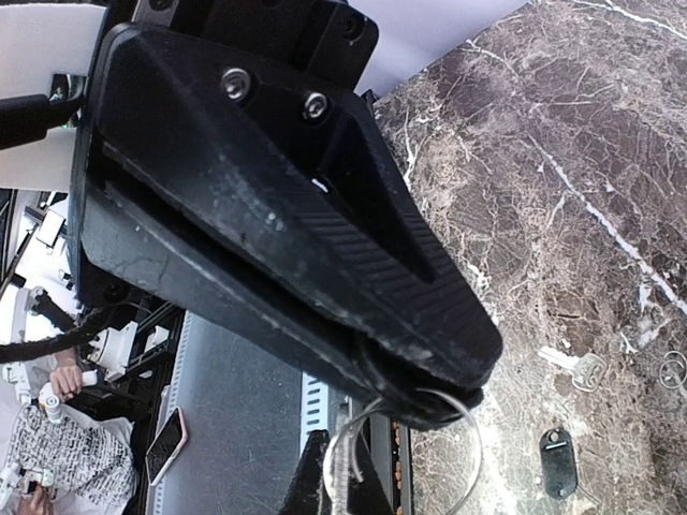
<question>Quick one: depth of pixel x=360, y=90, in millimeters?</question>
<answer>609 millimeters</answer>
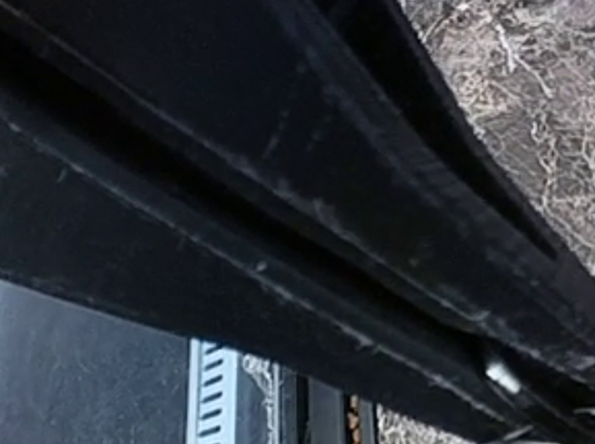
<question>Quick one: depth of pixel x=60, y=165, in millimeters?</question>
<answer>59 millimeters</answer>
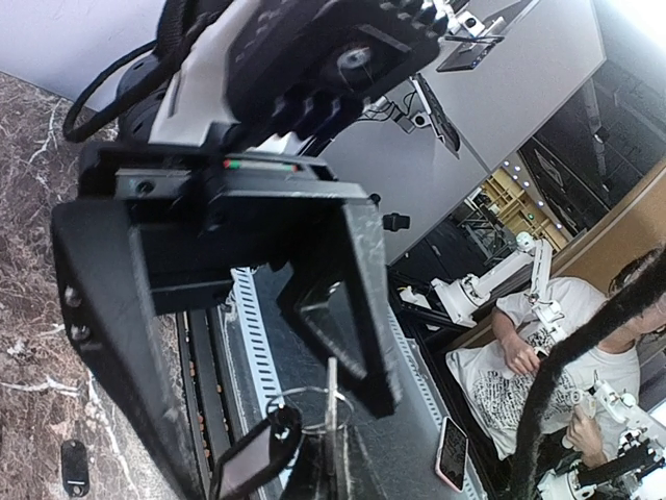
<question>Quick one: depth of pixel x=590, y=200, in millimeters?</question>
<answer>4417 millimeters</answer>
